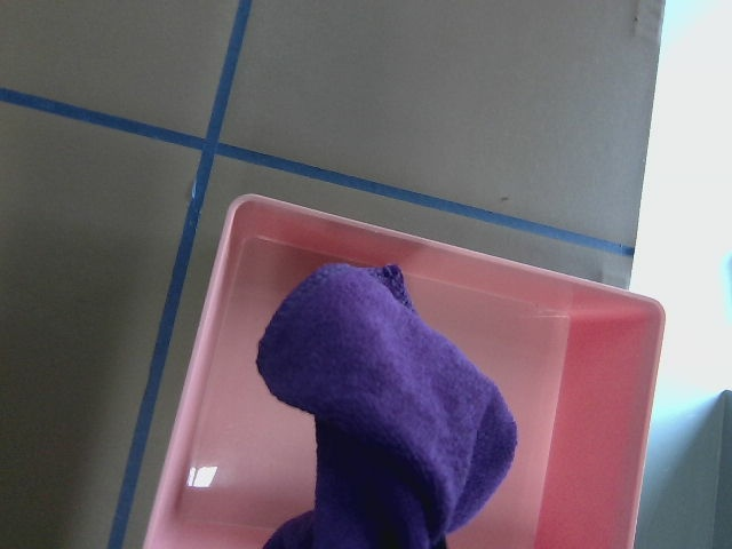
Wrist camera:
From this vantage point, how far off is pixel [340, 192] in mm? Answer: I'd estimate 446 mm.
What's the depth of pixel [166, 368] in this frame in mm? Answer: The camera is 404 mm from pixel [166, 368].
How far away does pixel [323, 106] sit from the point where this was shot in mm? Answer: It's 448 mm away.
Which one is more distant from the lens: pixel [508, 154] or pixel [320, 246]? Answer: I think pixel [508, 154].
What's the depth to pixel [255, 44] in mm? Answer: Roughly 438 mm.
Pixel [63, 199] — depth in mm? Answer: Around 395 mm.
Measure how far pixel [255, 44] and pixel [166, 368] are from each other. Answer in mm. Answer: Roughly 272 mm in a straight line.
